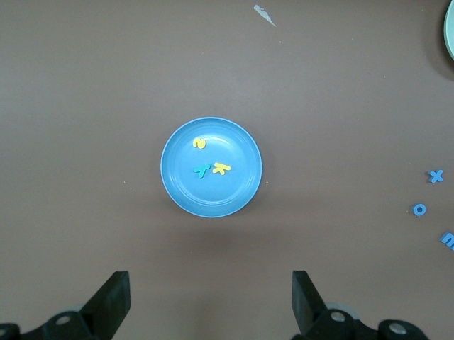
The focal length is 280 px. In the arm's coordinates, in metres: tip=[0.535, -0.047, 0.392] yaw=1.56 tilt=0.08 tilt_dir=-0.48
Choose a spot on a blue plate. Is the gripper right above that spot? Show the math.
Blue plate: at (178, 192)
Spot straight below the gripper: (231, 173)
Gap right in the image ≈ -0.107 m
Gap up in the image ≈ -0.037 m
Image right, in the arm's axes = (cos(yaw), sin(yaw)) = (cos(1.56), sin(1.56)) = (0.011, 1.000)
Image up, in the arm's axes = (-sin(yaw), cos(yaw)) = (-1.000, 0.011)
Move = gap right · image right + gap up · image up = -0.107 · (0.011, 1.000) + (-0.037) · (-1.000, 0.011) = (0.036, -0.107) m
Target = tip + move = (0.535, -0.047) + (0.036, -0.107) = (0.571, -0.154) m
Length of the move = √(0.036² + (-0.107)²) = 0.113 m
Lined up (within 0.02 m)? 0.113 ≥ 0.02, so no
